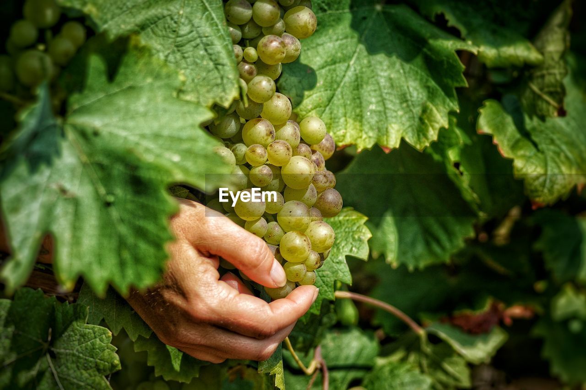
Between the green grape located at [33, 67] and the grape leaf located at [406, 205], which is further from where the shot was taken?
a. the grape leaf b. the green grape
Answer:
a.
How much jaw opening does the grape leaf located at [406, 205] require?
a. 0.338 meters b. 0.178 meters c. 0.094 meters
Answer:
c.
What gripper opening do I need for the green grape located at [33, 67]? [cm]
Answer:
1.5 centimeters
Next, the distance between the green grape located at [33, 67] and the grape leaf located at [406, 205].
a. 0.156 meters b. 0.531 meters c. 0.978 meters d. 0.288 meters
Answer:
d.
